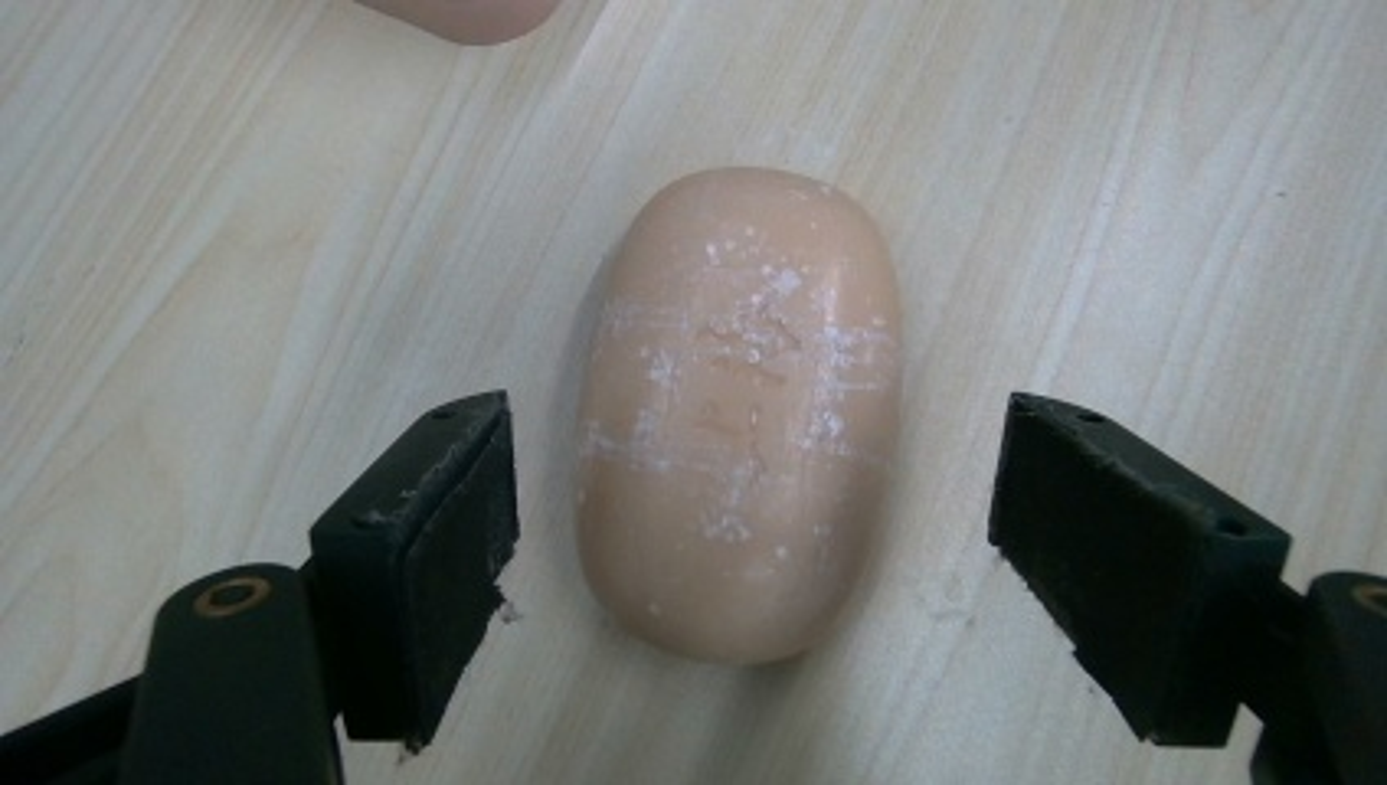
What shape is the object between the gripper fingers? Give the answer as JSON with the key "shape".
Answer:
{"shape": "rounded oblong"}
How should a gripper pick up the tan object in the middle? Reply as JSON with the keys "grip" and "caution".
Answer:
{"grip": "close the fingers evenly on its two long sides", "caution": "hold it firmly but gently, as its smooth, rounded surface could slip"}
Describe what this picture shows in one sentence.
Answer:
A tan, rounded object that looks like a bar of soap lies on a pale wood-grain surface between two black gripper fingers, with part of another pinkish-brown object at the top edge.
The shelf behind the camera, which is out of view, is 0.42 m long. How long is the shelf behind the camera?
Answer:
The shelf is 0.42 m long.
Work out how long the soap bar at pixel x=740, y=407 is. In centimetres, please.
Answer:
around 8.9 cm
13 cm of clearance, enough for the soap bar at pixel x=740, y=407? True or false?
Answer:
true
